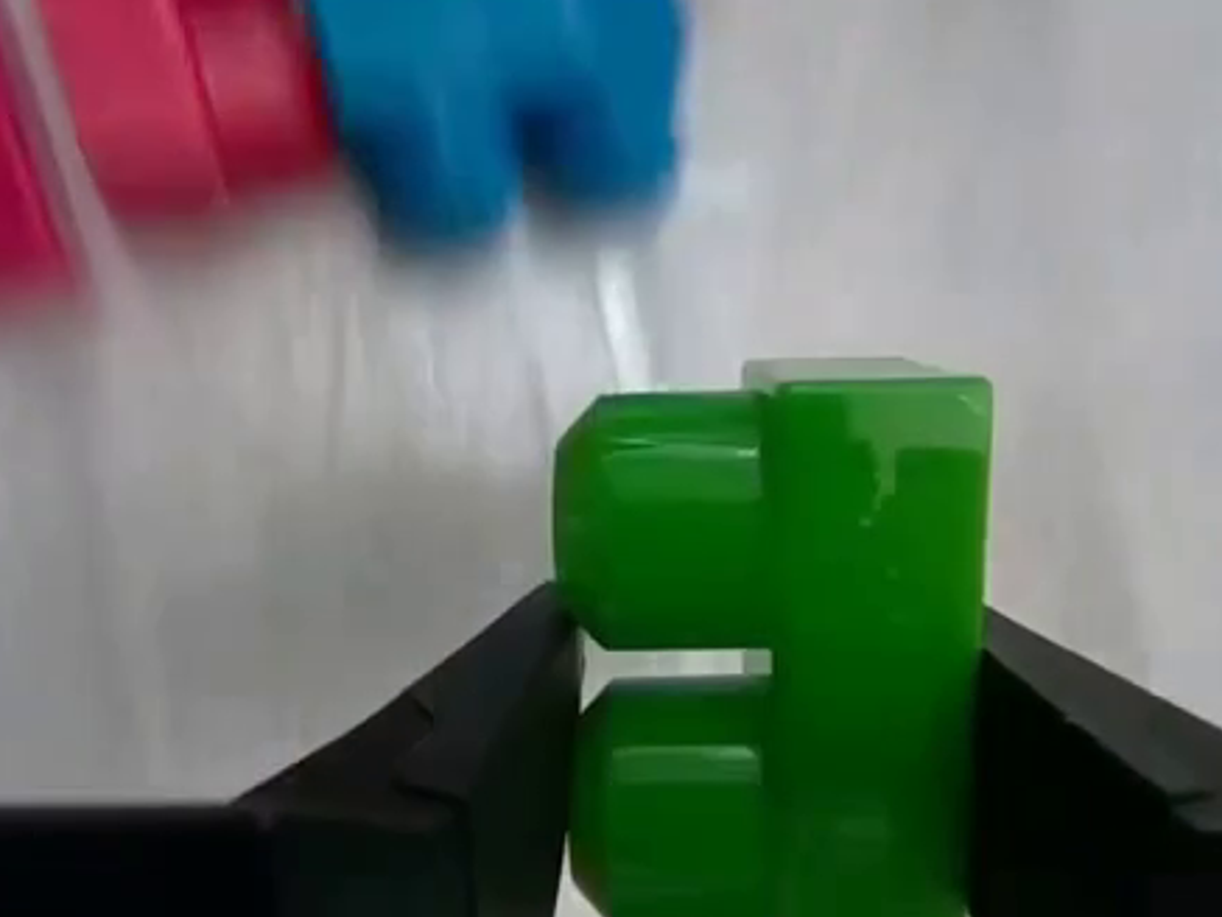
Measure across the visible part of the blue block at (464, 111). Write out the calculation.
Real span ≈ 6.0 cm
Edges: (334, 111), (672, 111)
Span in pixels = 672 − 334 = 338 px
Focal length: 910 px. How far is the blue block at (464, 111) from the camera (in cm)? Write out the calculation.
Distance = focal length × real span / span in pixels = 910 × 6.0 / 338 = 16.2 cm
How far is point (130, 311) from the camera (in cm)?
16.7
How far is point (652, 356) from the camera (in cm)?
19.3
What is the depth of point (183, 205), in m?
0.149
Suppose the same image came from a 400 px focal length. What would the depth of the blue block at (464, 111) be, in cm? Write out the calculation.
Distance = focal length × real span / span in pixels = 400 × 6.0 / 338 = 7.1 cm
